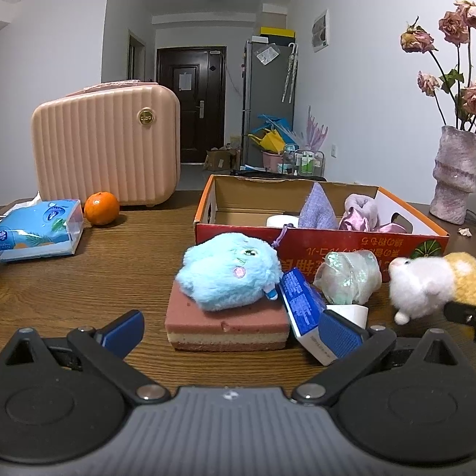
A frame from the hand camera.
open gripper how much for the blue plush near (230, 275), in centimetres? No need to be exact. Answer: 9 centimetres
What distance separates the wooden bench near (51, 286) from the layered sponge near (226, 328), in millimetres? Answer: 229 millimetres
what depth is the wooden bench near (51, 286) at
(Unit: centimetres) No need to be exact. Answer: 28 centimetres
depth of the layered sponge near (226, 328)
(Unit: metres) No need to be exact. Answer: 0.21 metres
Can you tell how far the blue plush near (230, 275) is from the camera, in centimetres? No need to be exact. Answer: 21 centimetres
